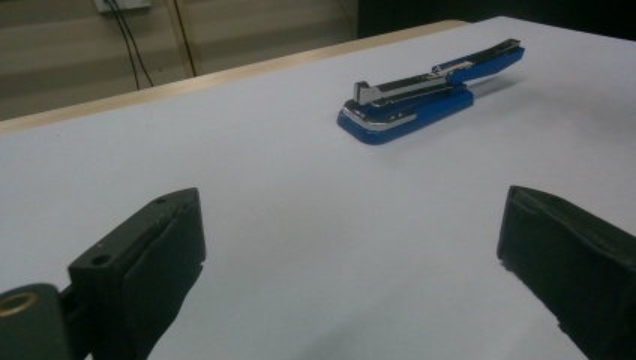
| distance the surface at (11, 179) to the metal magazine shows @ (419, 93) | 33.3 cm |
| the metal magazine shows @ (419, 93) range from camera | 28.6 cm |
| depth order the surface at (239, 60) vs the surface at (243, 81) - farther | the surface at (239, 60) |
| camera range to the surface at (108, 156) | 26.4 cm |
